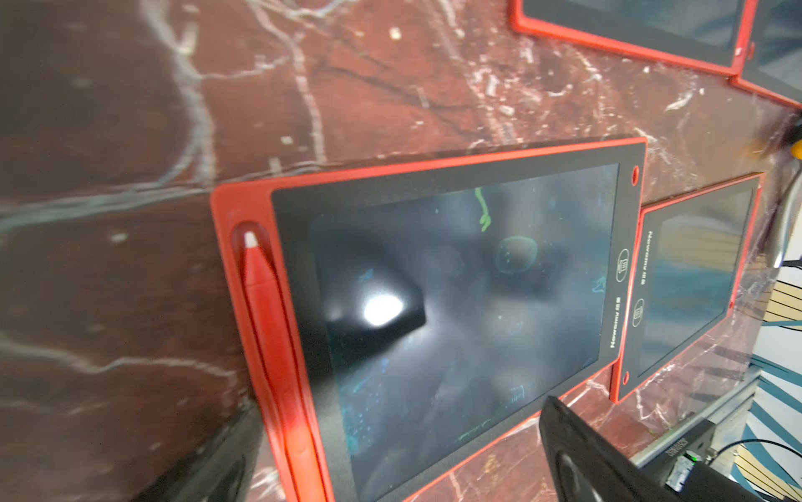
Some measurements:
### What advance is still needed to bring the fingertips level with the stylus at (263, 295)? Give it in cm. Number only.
0.8

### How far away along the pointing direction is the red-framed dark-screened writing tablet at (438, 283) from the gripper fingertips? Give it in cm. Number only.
3.6

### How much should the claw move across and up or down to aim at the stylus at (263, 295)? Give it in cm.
left by 4.1, up by 3.8

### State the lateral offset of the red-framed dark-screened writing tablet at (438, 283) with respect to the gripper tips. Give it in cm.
right by 1.6

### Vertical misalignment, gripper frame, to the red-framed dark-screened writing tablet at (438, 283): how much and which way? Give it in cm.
up by 2.4

